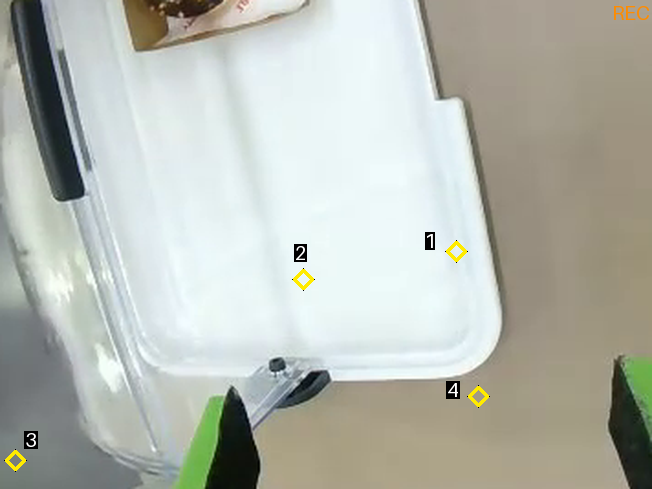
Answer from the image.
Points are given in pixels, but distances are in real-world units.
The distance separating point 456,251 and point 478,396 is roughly 11.6 centimeters.
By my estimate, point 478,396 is 45.9 centimeters from the camera.
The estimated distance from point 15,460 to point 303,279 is 245.4 centimeters.
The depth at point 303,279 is 47.4 centimeters.
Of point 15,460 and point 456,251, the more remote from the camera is point 15,460.
